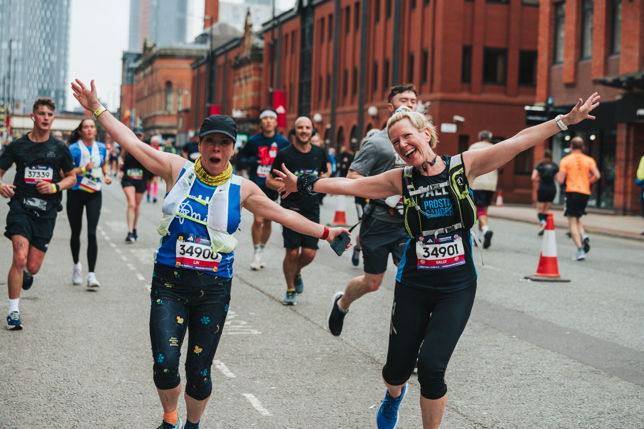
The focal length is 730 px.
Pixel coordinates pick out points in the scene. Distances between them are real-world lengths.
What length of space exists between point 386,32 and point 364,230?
35.7 meters

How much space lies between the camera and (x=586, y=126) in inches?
1021

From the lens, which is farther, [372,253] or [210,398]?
[372,253]

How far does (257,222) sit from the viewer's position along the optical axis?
10.3 metres

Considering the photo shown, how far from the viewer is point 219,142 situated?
376 cm

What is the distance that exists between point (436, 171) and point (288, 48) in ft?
183

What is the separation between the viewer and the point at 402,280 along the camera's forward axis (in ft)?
13.3

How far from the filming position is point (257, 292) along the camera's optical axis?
862 cm

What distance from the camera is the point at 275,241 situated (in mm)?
14086

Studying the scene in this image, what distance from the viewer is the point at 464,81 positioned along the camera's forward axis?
34781 mm

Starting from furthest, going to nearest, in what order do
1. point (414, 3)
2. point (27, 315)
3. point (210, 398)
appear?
point (414, 3) → point (27, 315) → point (210, 398)

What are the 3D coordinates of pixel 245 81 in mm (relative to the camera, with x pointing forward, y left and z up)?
(69688, 7321, 12718)

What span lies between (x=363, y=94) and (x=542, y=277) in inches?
1322

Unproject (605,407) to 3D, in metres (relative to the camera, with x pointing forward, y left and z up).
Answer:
(4.73, -1.84, -1.25)

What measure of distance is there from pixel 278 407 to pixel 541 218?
13924 mm

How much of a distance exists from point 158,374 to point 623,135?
922 inches

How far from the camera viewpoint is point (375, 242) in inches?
239

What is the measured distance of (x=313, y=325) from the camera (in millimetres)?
6949

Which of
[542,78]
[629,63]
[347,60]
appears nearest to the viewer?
[629,63]

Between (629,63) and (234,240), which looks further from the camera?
(629,63)

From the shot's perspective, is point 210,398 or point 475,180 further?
point 475,180

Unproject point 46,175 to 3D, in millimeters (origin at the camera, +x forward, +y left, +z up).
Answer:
(6855, 2589, 371)

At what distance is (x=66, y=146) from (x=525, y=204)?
2835 cm
